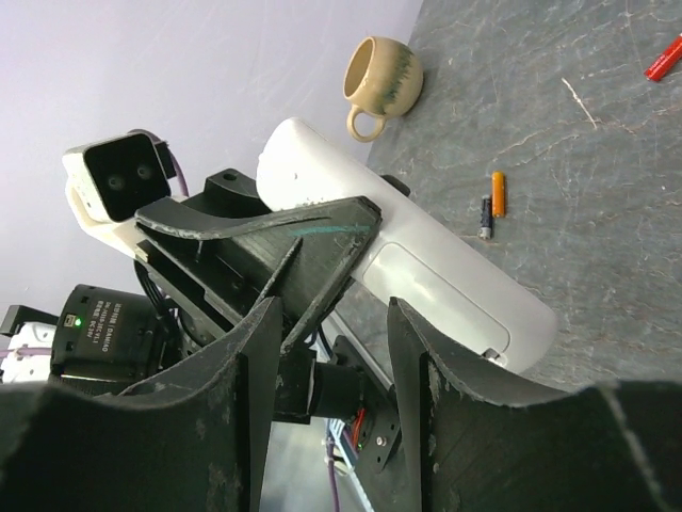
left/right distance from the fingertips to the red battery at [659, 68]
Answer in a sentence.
With respect to the gripper tips, the lateral displacement of the red battery at [659, 68] is 21.4 cm to the right.

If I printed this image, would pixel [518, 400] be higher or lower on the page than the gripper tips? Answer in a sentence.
Pixel [518, 400] is lower in the image.

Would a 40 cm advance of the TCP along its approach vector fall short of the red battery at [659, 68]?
No

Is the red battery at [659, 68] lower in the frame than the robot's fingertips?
No.

